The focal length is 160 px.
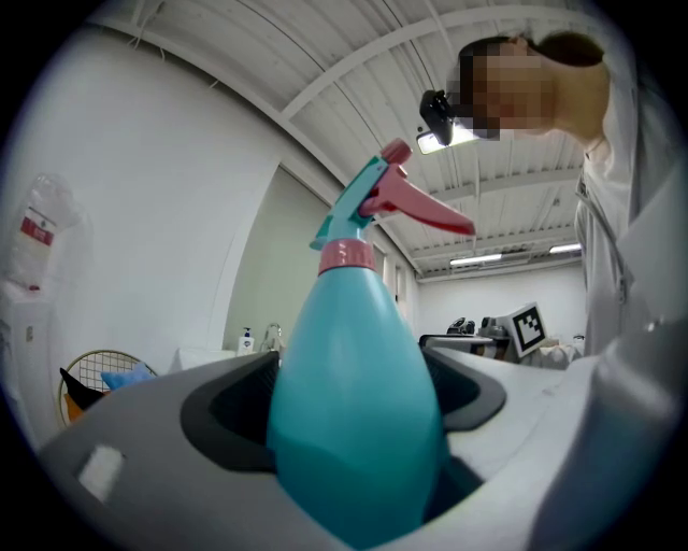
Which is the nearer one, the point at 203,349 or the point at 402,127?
the point at 203,349

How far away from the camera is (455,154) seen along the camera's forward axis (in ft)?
4.73

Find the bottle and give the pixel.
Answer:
[355,399]

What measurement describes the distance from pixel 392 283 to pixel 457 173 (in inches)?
85.10

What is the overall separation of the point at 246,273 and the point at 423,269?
4694 mm

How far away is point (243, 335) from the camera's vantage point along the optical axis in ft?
3.32

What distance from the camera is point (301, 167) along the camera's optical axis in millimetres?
1535

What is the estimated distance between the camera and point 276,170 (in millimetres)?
1442

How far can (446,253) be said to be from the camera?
11.076 ft

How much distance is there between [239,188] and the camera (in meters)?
0.97

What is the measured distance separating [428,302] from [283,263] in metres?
4.44

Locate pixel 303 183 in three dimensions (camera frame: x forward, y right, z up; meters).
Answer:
(1.734, -0.495, 1.067)

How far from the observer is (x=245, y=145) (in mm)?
996

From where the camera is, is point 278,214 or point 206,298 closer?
point 206,298

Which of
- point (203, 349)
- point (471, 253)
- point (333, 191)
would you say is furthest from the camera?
point (471, 253)

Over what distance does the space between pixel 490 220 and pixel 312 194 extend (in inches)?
122.88

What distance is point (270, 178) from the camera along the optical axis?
3.925 feet

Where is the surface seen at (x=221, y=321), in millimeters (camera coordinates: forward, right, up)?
(805, -733, -280)
